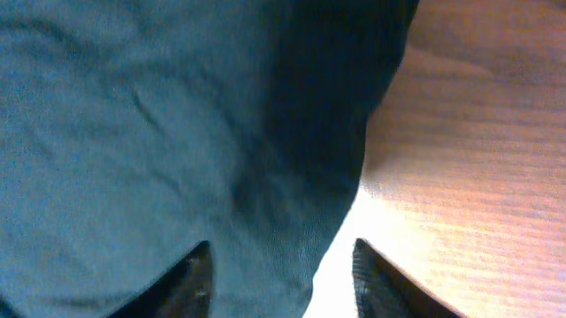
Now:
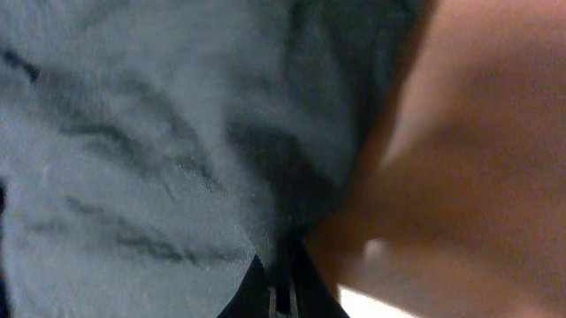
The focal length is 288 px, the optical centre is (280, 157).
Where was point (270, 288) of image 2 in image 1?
on the gripper
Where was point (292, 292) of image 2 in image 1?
on the gripper
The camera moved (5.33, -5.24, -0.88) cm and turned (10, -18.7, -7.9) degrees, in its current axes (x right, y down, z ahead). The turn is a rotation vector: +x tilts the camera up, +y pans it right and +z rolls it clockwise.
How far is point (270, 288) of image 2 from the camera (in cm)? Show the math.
Same point in image 1: it moves with the camera, so can't triangulate
Depth by eye ≈ 6.6 cm
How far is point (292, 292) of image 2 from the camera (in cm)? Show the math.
Same point in image 1: it moves with the camera, so can't triangulate
Depth by eye ≈ 6.4 cm
